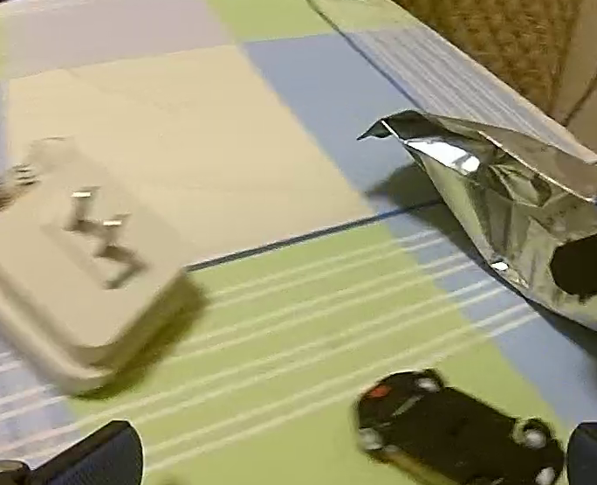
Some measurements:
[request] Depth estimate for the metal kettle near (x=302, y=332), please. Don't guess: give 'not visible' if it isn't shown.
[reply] not visible
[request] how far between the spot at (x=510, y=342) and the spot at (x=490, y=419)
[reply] 61 mm
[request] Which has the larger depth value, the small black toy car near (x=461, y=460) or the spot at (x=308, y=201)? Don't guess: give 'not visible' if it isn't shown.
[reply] The spot at (x=308, y=201)
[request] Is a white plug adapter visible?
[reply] Yep
